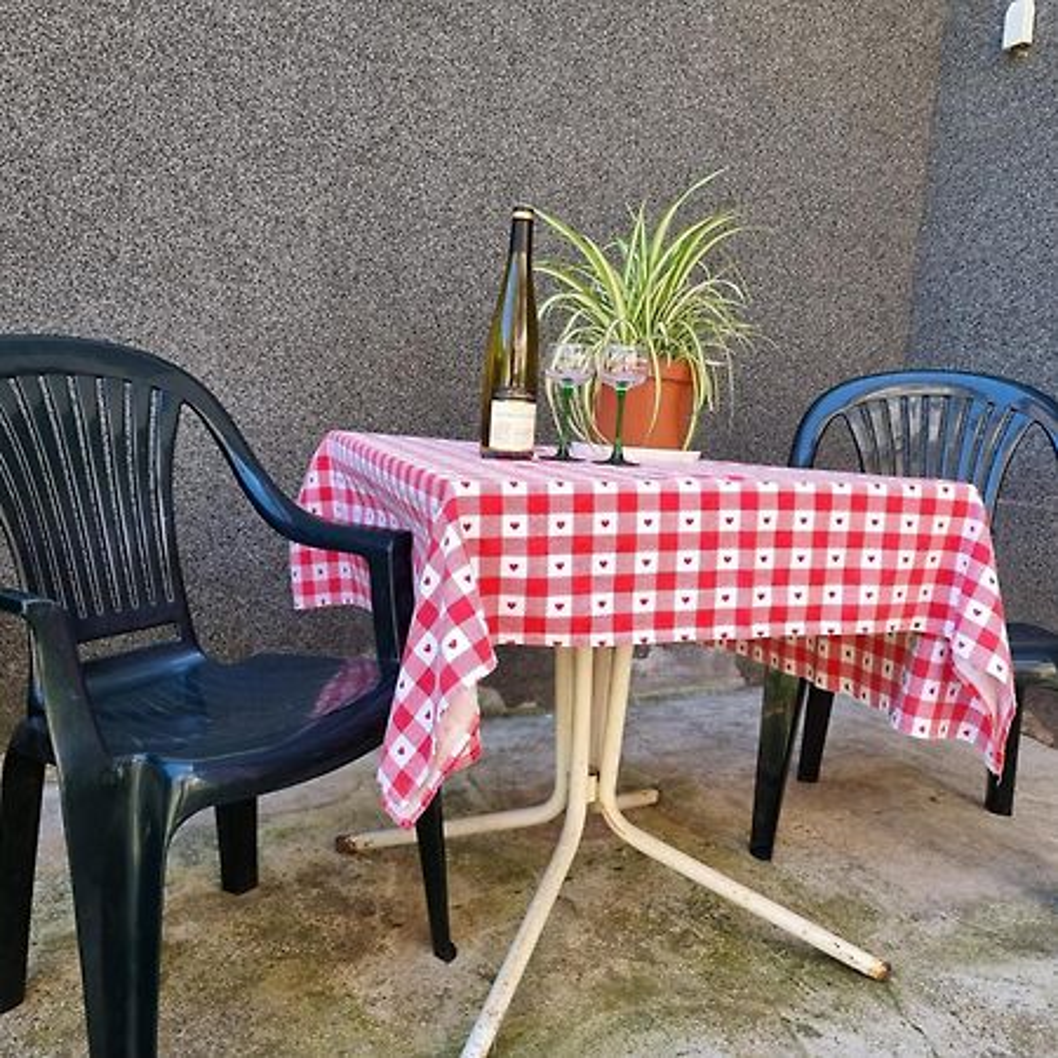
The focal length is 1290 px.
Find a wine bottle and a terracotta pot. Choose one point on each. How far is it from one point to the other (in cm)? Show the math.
Wine bottle: at (513, 353), depth ≈ 181.5 cm
Terracotta pot: at (645, 410), depth ≈ 182.6 cm
Gap in the image plane ≈ 20.2 cm
Depth gap = 182.6 − 181.5 = 1.1 cm
Distance = √(gap in the image plane² + depth gap²) = √(20.2² + 1.1²) = 20.2 cm
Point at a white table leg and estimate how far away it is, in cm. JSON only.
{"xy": [697, 866], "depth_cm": 182.5}
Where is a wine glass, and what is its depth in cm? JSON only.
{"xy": [621, 382], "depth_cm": 171.9}
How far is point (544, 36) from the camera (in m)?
2.53
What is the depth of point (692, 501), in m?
1.47
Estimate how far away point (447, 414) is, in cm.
255.4
